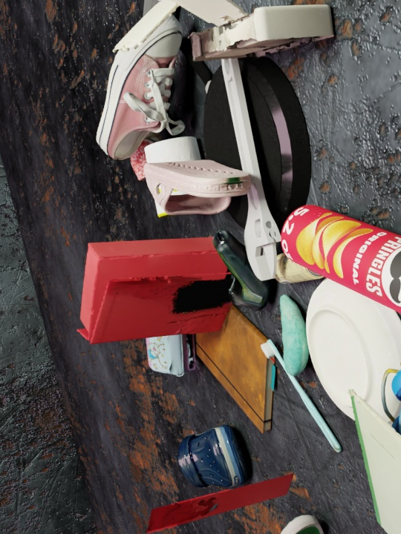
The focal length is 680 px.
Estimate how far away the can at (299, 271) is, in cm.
80.5
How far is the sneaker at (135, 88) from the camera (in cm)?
96.9
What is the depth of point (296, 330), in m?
0.853
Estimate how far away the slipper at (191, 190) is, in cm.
85.2
